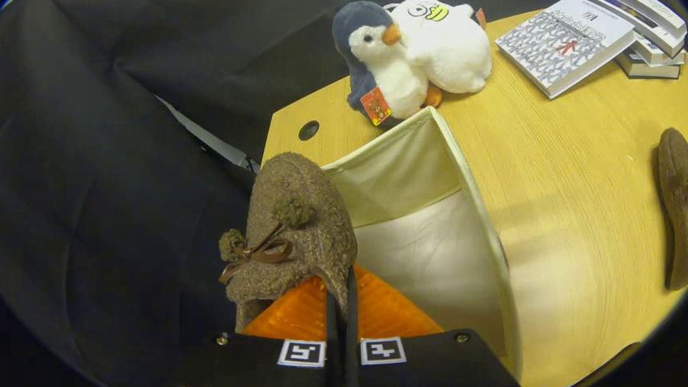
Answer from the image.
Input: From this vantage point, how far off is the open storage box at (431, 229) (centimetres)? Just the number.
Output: 28.7
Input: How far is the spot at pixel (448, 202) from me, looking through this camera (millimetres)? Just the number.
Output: 285
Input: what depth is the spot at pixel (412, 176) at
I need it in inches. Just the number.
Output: 9.9
